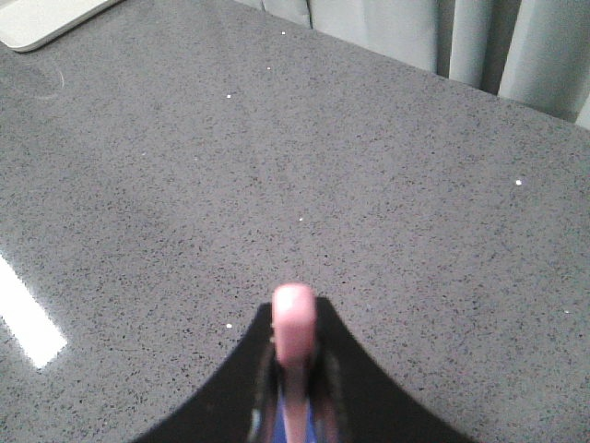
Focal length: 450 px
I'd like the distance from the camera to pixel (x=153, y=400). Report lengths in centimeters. about 35 cm
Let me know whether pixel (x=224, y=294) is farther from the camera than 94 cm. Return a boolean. false
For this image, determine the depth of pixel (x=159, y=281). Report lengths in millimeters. about 417 mm
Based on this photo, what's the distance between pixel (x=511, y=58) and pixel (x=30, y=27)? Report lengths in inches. about 29 in
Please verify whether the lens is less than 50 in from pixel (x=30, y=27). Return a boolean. true
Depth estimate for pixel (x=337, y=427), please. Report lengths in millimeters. about 64 mm
